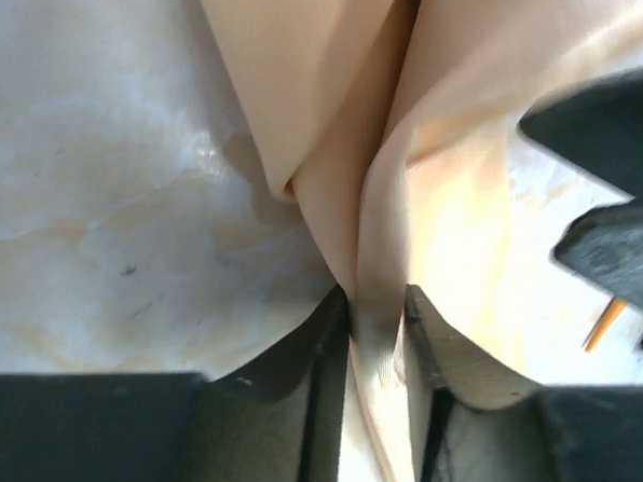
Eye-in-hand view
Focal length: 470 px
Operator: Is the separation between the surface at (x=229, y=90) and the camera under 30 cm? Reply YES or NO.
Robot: YES
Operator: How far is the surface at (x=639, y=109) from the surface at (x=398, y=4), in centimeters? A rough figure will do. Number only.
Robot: 7
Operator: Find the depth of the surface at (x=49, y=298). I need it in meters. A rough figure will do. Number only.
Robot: 0.10
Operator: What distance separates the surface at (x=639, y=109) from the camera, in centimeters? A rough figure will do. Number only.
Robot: 11
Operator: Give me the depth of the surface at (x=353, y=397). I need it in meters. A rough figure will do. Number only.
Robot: 0.18
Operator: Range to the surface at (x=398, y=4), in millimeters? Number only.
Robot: 122
